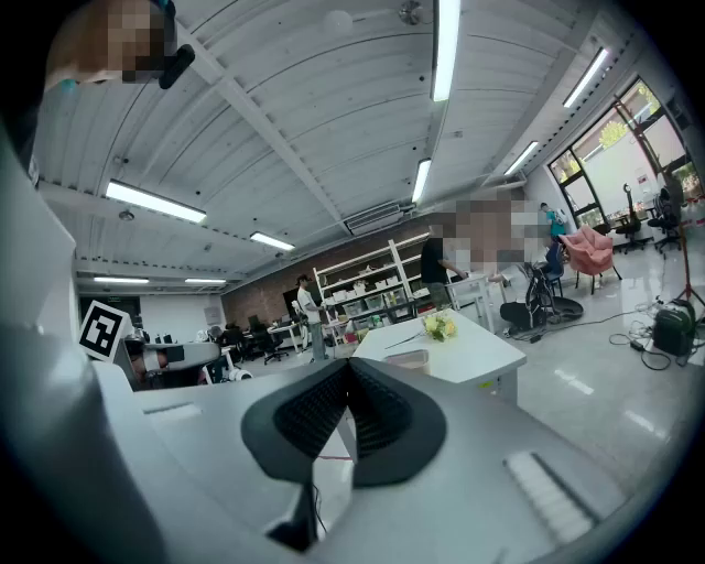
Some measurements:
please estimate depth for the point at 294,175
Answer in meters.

2.205 meters.

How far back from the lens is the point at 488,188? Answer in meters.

3.580 meters.

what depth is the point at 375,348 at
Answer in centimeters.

84.7 centimeters.

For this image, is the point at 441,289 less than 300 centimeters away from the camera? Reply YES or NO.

YES.

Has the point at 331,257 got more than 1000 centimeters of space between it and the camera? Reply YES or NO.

NO.

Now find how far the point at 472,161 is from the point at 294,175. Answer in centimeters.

373.7 centimeters.

